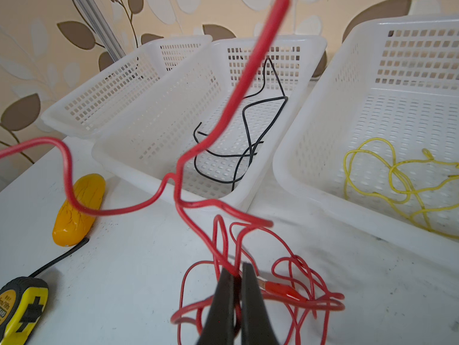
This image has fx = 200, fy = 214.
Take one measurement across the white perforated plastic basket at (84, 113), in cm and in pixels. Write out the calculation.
Actual size ≈ 35.5 cm
Edge pixels: (59, 131), (198, 35)
Apparent size = √((198 − 59)² + (131 − 35)²) = 169 px
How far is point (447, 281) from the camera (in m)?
0.193
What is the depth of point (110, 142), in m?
0.312
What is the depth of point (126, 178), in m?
0.244
